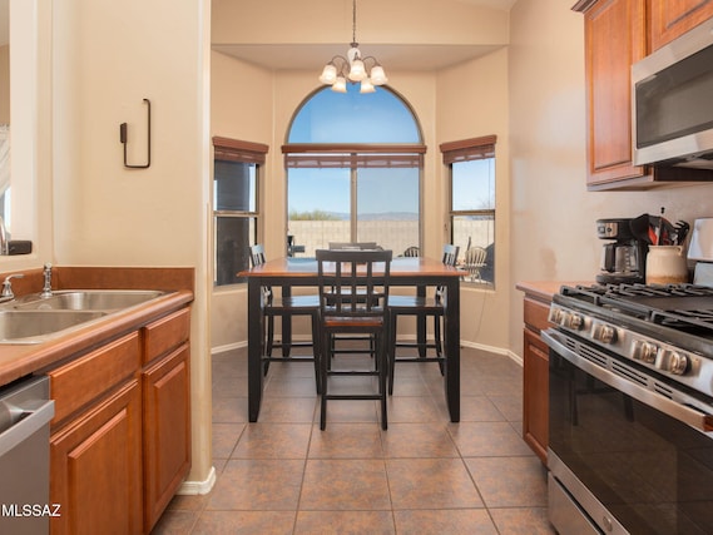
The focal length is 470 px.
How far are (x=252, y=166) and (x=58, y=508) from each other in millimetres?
4335

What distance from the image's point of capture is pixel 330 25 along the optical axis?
4.46m

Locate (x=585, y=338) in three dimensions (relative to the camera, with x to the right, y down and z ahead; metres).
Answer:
(0.75, 0.23, 1.55)

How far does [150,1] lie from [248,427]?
225 cm

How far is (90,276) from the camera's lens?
80.6 inches

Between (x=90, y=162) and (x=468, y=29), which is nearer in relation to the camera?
(x=90, y=162)

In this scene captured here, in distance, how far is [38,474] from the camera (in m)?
0.97

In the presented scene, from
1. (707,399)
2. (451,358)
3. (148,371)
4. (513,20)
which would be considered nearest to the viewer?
(707,399)

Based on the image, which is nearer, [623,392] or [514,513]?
[623,392]

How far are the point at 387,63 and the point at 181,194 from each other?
3571 mm

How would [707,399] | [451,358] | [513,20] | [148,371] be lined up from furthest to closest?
[513,20] > [451,358] > [148,371] > [707,399]

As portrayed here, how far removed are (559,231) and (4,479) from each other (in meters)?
3.42

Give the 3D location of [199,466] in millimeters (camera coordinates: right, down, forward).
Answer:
(-694, 882, 2085)

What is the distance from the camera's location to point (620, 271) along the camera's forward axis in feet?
7.00

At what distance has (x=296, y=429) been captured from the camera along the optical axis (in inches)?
110

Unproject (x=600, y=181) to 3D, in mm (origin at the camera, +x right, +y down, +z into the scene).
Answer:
(1123, -398, 2185)

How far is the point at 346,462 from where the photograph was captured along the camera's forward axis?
2.38m

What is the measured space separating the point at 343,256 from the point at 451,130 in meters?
2.88

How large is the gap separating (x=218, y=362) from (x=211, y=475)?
2191 millimetres

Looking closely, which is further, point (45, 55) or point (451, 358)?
point (451, 358)

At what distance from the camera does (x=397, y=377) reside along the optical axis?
382 centimetres

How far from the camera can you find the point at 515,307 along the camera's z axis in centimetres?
437

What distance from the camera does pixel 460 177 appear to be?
16.5ft
